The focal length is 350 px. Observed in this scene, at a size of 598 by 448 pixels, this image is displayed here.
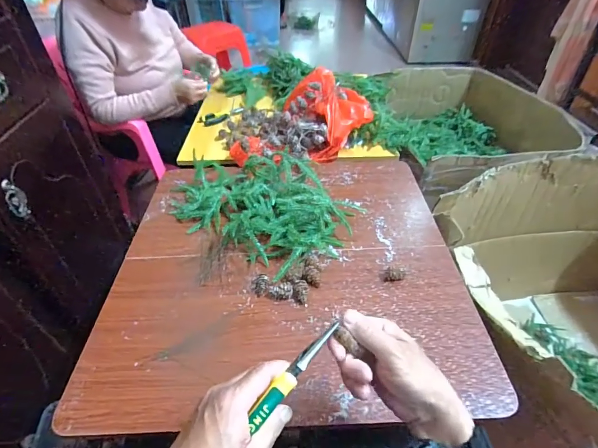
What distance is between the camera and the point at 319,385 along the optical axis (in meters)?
0.46

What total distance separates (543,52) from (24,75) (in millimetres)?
2451

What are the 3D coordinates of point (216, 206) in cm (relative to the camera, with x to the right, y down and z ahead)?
(-16.1, -3.3, 68.8)

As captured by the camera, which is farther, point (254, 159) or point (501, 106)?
point (501, 106)

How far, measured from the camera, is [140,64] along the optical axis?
42.94 inches

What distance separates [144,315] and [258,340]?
0.18 metres

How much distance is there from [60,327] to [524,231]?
1.28m

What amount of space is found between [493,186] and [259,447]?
0.80 m

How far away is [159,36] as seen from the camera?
3.886ft

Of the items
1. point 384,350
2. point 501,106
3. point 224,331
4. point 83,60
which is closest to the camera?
point 384,350

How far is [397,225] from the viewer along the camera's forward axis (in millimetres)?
670

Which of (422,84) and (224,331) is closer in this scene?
(224,331)

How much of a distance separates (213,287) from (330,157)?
1.544 feet

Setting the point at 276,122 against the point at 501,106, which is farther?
the point at 501,106

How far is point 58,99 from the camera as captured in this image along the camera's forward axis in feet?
2.86

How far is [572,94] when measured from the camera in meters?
1.84

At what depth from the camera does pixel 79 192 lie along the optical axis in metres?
0.94

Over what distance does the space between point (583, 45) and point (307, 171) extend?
6.457 ft

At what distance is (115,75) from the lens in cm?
104.7

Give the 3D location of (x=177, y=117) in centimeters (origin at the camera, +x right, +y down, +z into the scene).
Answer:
(-40.5, -35.3, 117.0)

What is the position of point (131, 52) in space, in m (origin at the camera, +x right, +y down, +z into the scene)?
(-0.502, -0.516, 1.056)

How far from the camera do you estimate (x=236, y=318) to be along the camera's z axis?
535 mm

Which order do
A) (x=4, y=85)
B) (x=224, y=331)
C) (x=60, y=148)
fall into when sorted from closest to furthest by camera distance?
(x=224, y=331) → (x=4, y=85) → (x=60, y=148)
